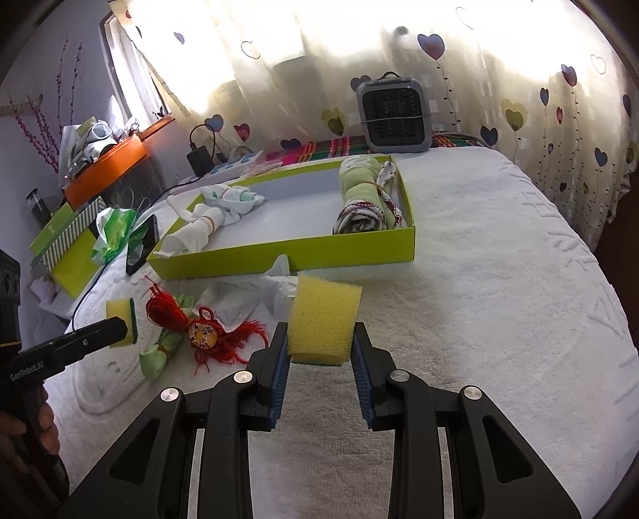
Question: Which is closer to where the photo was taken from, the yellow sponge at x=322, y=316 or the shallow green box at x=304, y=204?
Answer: the yellow sponge

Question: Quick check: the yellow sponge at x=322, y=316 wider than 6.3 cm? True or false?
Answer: false

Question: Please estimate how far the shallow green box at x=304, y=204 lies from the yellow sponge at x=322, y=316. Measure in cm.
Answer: I get 19 cm.

